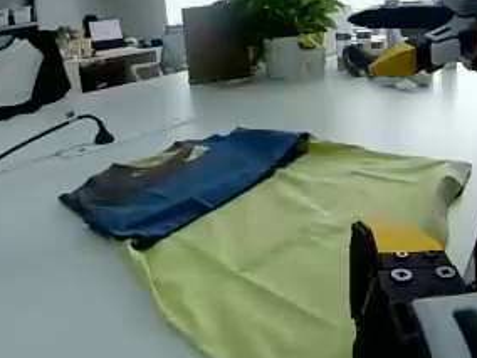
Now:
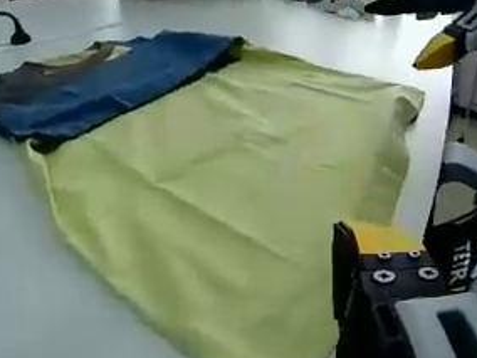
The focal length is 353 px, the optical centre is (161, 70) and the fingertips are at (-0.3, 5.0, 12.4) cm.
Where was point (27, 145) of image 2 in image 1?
[127, 244]
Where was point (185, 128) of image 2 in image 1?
[260, 225]
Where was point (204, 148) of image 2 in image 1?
[276, 241]
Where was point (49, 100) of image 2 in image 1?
[140, 202]
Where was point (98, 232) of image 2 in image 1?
[192, 312]
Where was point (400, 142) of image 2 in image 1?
[442, 220]
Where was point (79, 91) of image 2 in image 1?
[166, 193]
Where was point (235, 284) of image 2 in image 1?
[297, 347]
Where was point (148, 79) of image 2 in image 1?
[226, 179]
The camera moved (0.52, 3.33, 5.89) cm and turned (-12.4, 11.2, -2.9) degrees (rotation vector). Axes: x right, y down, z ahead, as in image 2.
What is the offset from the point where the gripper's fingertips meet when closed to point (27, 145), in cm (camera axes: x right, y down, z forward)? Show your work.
Same point in image 1: (127, 244)
Lens distortion: too large to triangulate
Depth ~ 24.5 cm
Right of the camera ~ -9.9 cm
Down from the camera ~ 5.5 cm
Offset = (right, down, depth) - fingertips = (-9.9, 5.5, 24.5) - (-0.3, 5.0, 12.4) = (-9.6, 0.5, 12.1) cm
Would the fingertips close on that exact spot? no
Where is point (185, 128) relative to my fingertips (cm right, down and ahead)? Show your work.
Same point in image 1: (260, 225)
Lens distortion: too large to triangulate
Depth ~ 29.3 cm
Right of the camera = (x - centre x) * depth / focal length = (185 - 161) * 29.3 / 353 = 2.0 cm
Down from the camera = (y - centre y) * depth / focal length = (128 - 70) * 29.3 / 353 = 4.8 cm
Offset = (right, down, depth) - fingertips = (2.0, 4.8, 29.3) - (-0.3, 5.0, 12.4) = (2.3, -0.2, 16.9) cm
Would the fingertips close on that exact spot? no
